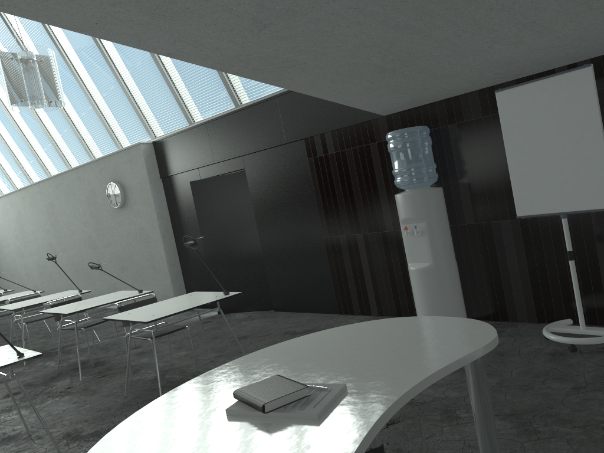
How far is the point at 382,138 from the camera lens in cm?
504

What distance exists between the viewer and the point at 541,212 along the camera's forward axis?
12.4 feet

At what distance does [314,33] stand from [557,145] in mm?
1867

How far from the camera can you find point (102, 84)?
25.6ft

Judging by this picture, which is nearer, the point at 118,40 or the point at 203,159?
the point at 118,40

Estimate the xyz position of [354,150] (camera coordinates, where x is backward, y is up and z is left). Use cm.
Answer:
(-529, 77, -53)

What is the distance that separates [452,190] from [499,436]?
2448 mm

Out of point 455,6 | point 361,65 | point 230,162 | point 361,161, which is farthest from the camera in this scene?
point 230,162

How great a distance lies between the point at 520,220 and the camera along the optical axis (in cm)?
427

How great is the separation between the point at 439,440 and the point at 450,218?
2396 millimetres

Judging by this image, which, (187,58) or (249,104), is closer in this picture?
(187,58)

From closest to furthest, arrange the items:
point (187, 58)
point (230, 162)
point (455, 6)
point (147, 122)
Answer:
1. point (455, 6)
2. point (187, 58)
3. point (230, 162)
4. point (147, 122)

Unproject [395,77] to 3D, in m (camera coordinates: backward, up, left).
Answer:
(-3.94, 1.12, -0.70)

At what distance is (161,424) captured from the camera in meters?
1.55

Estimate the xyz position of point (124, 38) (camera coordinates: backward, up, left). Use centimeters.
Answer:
(-302, 109, 103)

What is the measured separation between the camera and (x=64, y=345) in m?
6.64

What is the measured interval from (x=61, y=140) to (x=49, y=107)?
20.1 feet

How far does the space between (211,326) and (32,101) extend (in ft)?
11.6

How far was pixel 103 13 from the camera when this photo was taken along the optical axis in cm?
272

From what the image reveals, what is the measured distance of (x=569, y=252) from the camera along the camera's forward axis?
3.68 m

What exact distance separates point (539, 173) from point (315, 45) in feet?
6.03

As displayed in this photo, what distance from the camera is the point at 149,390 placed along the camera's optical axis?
14.1 feet

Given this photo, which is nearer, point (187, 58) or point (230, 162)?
point (187, 58)
